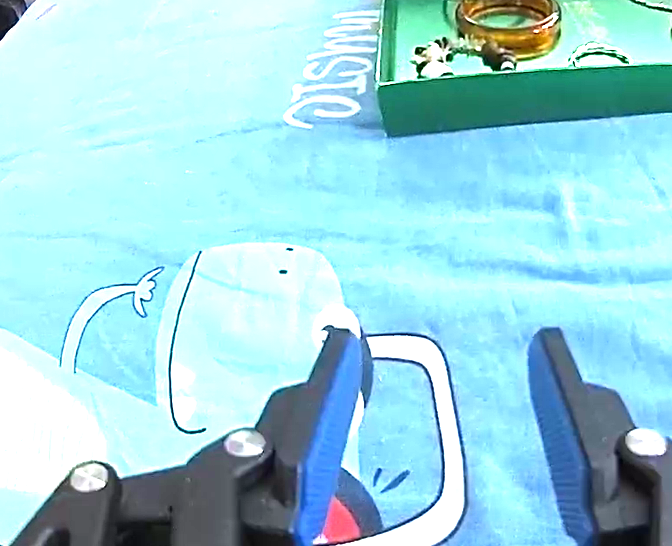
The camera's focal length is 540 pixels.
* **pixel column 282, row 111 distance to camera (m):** 0.329
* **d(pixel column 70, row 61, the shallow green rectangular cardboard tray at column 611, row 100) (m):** 0.517
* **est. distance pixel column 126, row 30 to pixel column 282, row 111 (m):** 0.291
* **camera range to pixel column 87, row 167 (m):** 0.357
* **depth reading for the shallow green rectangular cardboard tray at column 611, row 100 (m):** 0.253
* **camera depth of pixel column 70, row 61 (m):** 0.492
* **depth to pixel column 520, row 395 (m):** 0.200
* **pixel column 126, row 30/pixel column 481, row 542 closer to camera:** pixel column 481, row 542
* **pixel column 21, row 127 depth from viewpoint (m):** 0.433
